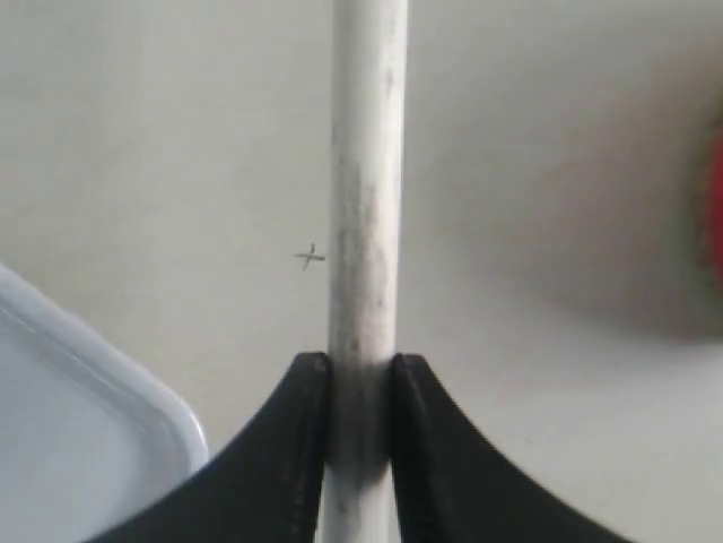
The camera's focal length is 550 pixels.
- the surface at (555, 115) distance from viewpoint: 18.6cm
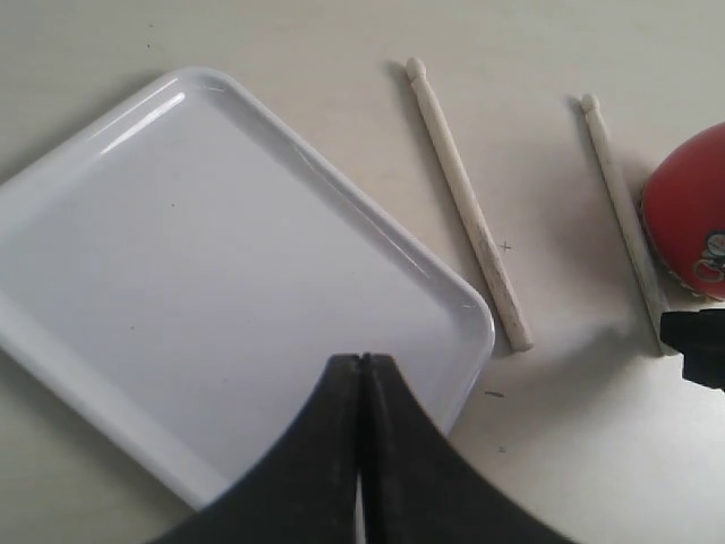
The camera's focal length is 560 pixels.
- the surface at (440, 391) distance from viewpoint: 33.1cm
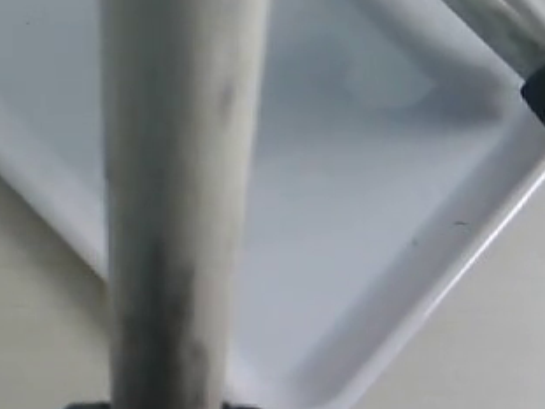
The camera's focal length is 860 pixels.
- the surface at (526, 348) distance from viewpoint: 33.3cm
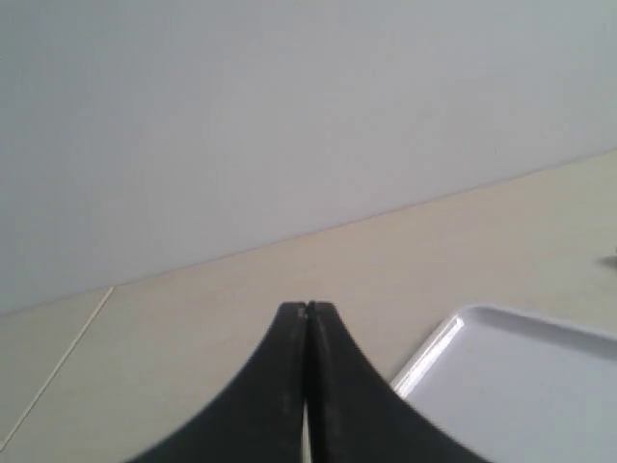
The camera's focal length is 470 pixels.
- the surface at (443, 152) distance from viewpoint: 64.7cm
